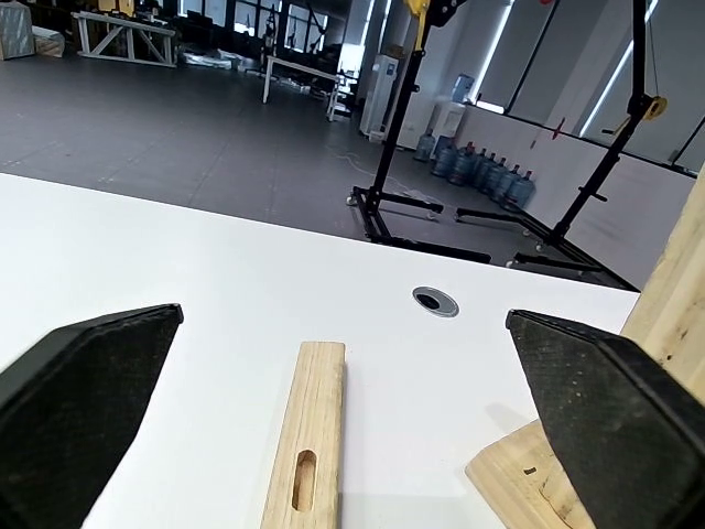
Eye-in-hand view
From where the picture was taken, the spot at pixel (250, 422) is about 220 mm away.
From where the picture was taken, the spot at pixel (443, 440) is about 243 mm away.
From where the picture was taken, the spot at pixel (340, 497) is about 196 mm away.
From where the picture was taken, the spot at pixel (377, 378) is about 276 mm away.
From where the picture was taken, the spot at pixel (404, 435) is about 239 mm away.
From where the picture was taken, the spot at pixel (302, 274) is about 371 mm away.
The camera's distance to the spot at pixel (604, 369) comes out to 64 mm.
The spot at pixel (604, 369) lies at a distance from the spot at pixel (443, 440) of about 204 mm.
